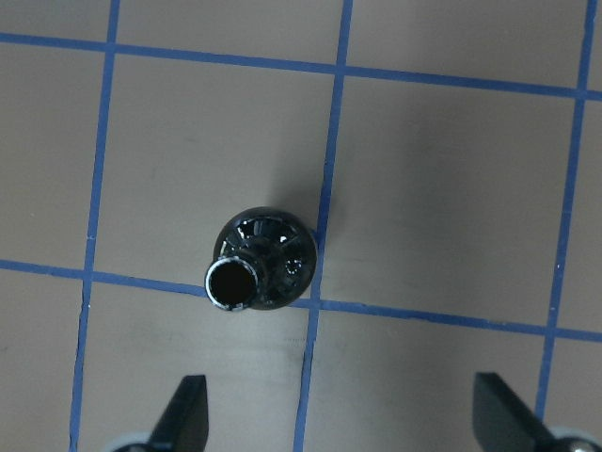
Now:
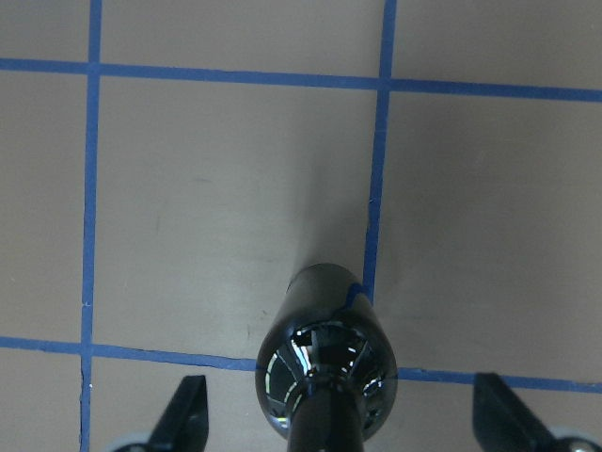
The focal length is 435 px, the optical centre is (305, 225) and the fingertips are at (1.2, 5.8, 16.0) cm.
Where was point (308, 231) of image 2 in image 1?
[274, 185]
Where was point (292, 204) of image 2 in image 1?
[262, 163]
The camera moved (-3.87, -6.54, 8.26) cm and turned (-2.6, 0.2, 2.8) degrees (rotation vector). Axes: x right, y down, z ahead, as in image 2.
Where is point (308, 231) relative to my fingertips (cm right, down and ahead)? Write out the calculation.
In image 1: (274, 185)
Lens distortion: small
With the camera's turn undone = (274, 185) rotated by (2.6, -0.2, -2.8) degrees = (270, 167)
Shift in y = 167 - 231 = -64 px
Pixels from centre = 167 - 225 = -58 px
Depth = (focal length * move down - pixels from centre * move ahead) / shift = (435 * (-6.54) - (-58) * 8.26) / (-64) = (-2844.9 - (-479.08)) / (-64) = -2365.82 / (-64) = 37.0 cm
Right of the camera = (x - centre x) * depth / focal length = (308 - 305) * 37.0 / 435 = 0.3 cm
Down from the camera = (y - centre y) * depth / focal length = (231 - 225) * 37.0 / 435 = 0.5 cm
From the fingertips = (right, down, depth) - fingertips = (0.3, 0.5, 37.0) - (1.2, 5.8, 16.0) = (-0.9, -5.3, 21.0) cm
Between the fingers? no
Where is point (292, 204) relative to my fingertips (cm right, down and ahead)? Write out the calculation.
In image 1: (262, 163)
Lens distortion: small
With the camera's turn undone = (262, 163) rotated by (2.6, -0.2, -2.8) degrees = (257, 145)
Shift in y = 145 - 204 = -59 px
Pixels from centre = 145 - 225 = -80 px
Depth = (focal length * move down - pixels from centre * move ahead) / shift = (435 * (-6.54) - (-80) * 8.26) / (-59) = (-2844.9 - (-660.8)) / (-59) = -2184.1 / (-59) = 37.0 cm
Right of the camera = (x - centre x) * depth / focal length = (292 - 305) * 37.0 / 435 = -1.1 cm
Down from the camera = (y - centre y) * depth / focal length = (204 - 225) * 37.0 / 435 = -1.8 cm
From the fingertips = (right, down, depth) - fingertips = (-1.1, -1.8, 37.0) - (1.2, 5.8, 16.0) = (-2.3, -7.6, 21.0) cm
Between the fingers? no
